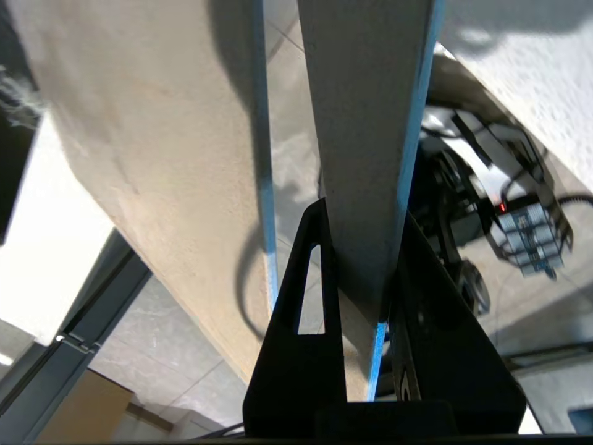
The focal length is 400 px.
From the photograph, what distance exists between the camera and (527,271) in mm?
949

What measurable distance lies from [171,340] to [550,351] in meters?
1.670

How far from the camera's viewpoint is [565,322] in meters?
1.331

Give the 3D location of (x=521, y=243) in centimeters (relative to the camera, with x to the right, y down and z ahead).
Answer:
(53.6, 4.9, 91.0)

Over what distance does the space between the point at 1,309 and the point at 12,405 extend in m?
0.153

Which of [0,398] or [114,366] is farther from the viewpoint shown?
[114,366]

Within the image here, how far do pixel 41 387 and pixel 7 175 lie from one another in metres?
0.337

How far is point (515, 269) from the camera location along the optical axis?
1272 millimetres

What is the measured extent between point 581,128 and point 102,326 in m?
0.765

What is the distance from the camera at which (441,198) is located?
0.976m

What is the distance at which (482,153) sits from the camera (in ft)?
2.832

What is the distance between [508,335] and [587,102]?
4.621ft

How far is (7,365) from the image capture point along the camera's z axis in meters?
0.582

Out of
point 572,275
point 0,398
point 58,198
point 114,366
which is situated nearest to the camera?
point 58,198

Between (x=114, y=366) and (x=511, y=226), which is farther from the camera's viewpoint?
(x=114, y=366)

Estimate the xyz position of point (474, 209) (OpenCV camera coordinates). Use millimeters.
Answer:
(497, -36, 1081)

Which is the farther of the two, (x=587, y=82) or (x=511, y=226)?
(x=511, y=226)

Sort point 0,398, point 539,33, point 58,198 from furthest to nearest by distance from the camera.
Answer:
point 0,398 > point 58,198 > point 539,33

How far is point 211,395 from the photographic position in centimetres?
216.8

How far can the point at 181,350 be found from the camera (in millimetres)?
2020

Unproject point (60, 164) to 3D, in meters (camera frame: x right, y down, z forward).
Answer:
(-0.225, -0.055, 0.390)

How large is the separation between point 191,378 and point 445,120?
187.3 centimetres

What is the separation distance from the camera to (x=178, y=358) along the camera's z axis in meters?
2.076
